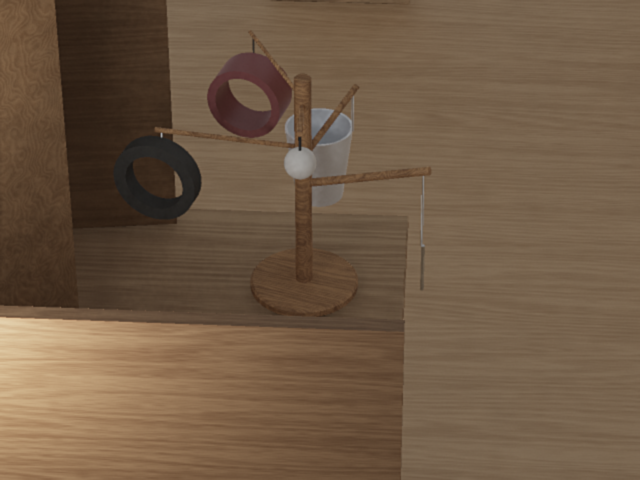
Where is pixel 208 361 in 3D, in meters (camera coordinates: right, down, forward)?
(-0.115, 0.126, 2.393)

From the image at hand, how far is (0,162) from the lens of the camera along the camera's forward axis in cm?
266.9

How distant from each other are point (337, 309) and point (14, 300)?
1.462 feet

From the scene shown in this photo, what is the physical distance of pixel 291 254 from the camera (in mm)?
3083

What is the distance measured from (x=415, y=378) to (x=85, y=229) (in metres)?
1.058

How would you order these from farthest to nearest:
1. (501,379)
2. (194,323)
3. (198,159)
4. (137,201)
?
1. (198,159)
2. (501,379)
3. (137,201)
4. (194,323)

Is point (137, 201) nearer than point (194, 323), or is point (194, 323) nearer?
point (194, 323)

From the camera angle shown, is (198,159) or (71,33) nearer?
(71,33)

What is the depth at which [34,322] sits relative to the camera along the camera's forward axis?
2377 mm

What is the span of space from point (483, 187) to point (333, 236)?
1.433 meters

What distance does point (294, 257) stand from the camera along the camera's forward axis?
307.7cm

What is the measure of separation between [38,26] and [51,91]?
92 millimetres

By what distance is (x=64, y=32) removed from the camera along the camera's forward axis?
2971 millimetres

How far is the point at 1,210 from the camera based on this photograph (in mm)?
2705

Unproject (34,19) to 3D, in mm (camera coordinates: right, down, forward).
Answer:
(-322, -249, 2610)

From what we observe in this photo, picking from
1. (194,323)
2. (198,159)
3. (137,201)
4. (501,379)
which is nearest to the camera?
(194,323)

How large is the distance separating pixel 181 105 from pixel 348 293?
1.833 m

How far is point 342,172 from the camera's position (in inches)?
119.09

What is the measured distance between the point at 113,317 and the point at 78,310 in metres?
0.039

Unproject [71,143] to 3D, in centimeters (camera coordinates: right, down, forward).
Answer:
(-33.0, -12.8, 307.1)

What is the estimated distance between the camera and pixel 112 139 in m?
3.072

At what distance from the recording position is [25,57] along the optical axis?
262.6 centimetres
